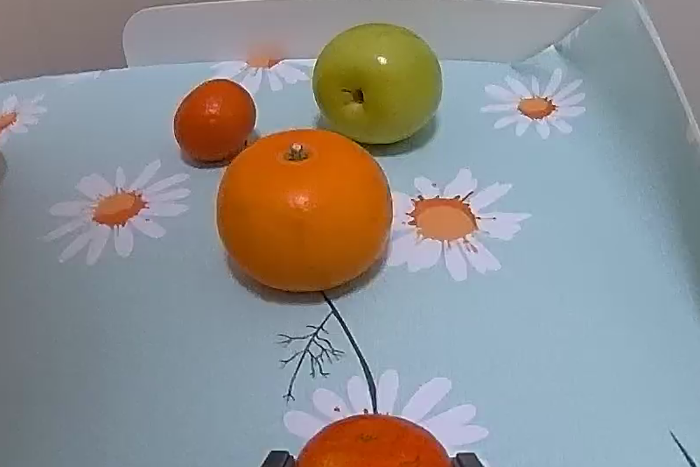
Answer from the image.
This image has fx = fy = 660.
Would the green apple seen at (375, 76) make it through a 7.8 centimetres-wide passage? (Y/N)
Y

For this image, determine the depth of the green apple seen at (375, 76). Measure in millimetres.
252 millimetres

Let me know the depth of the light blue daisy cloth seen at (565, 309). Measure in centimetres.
21.6 centimetres

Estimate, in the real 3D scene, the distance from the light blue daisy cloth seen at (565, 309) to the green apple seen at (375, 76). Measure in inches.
4.7 inches

